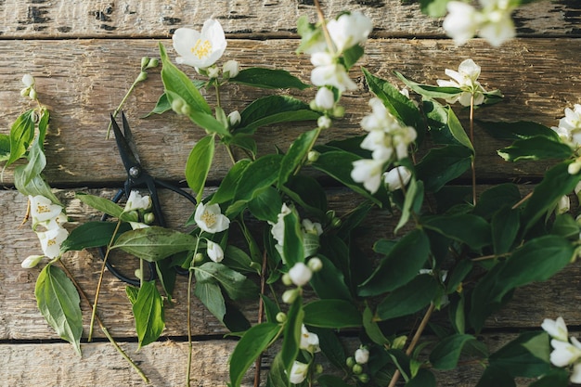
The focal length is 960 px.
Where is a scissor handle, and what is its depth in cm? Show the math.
Position in the image: (111, 266)
Edges: (111, 199), (135, 286)
Apparent span = sqrt((135 - 111)^2 + (286 - 199)^2) = 90 px
True span: about 9.1 cm
Depth = focal length * true span / apparent span = 960 * 9.1 / 90 = 97.1 cm
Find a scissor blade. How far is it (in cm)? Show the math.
Position in the image: (124, 148)
Edges: (111, 114), (132, 167)
Apparent span = sqrt((132 - 111)^2 + (167 - 114)^2) = 57 px
True span: about 5.8 cm
Depth = focal length * true span / apparent span = 960 * 5.8 / 57 = 97.7 cm
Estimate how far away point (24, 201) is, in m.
1.00
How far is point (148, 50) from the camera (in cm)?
100.4
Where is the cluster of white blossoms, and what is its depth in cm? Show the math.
Position in the image: (382, 148)
Edges: (376, 191), (380, 100)
Apparent span = sqrt((380 - 376)^2 + (191 - 100)^2) = 91 px
True span: about 7.8 cm
Depth = focal length * true span / apparent span = 960 * 7.8 / 91 = 82.3 cm
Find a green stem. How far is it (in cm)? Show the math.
Position in the image: (103, 326)
Edges: (58, 260), (146, 382)
Apparent span = sqrt((146 - 58)^2 + (382 - 260)^2) = 150 px
True span: about 15.5 cm
Depth = focal length * true span / apparent span = 960 * 15.5 / 150 = 99.2 cm
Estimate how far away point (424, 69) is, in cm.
100.7
